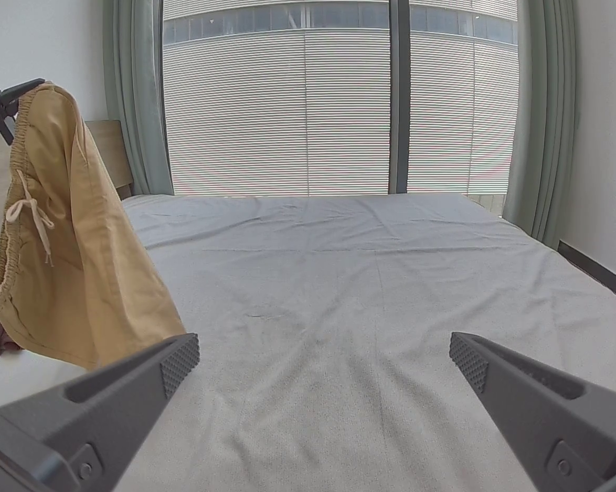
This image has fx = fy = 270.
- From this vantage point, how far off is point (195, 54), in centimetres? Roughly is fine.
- Approximately 130 cm.
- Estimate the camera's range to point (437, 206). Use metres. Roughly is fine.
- Approximately 1.19 m.
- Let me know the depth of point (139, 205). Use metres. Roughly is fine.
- Approximately 1.33 m.
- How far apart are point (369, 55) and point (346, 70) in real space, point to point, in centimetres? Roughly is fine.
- Approximately 16 cm.
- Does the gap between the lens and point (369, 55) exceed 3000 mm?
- Nope.
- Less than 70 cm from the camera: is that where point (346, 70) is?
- Nope.
